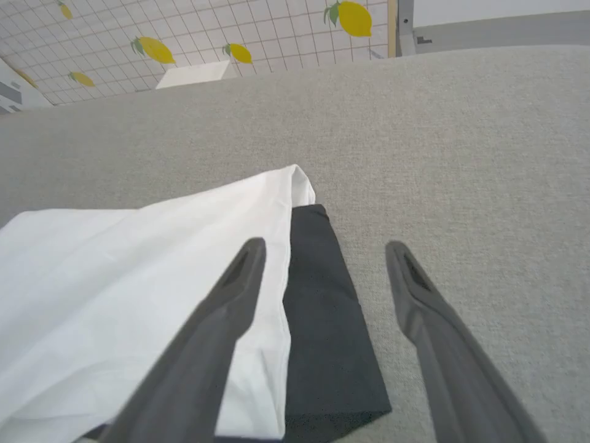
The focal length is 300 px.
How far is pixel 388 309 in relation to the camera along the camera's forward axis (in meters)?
0.195

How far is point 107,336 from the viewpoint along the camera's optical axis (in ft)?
0.673

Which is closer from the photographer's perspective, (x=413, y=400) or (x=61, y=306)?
(x=413, y=400)

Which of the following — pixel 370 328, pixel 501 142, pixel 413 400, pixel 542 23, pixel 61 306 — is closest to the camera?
pixel 413 400

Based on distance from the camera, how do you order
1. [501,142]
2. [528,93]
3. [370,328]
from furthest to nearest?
[528,93], [501,142], [370,328]

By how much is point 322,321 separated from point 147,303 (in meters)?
0.121

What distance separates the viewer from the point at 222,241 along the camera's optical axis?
0.230 meters

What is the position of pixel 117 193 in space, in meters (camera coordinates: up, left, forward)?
(0.029, 0.184, 0.324)

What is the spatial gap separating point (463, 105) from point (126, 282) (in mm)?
328

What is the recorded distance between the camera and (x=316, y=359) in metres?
0.175

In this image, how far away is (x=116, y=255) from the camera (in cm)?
23.4

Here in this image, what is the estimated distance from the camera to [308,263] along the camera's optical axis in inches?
8.27

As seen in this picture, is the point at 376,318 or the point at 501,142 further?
the point at 501,142

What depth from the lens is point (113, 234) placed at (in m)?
0.244

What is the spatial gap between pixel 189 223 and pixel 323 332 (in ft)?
0.432

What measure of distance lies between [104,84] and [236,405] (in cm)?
127.0

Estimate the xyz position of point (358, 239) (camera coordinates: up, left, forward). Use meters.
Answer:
(-0.014, -0.049, 0.226)

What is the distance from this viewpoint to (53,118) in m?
0.486

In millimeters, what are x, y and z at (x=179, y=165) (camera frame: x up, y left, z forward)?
(58, 119, 323)

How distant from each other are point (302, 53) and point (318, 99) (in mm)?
624

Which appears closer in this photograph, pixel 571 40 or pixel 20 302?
pixel 20 302

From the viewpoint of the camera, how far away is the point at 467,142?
25.3cm

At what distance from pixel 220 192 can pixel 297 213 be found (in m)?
0.071
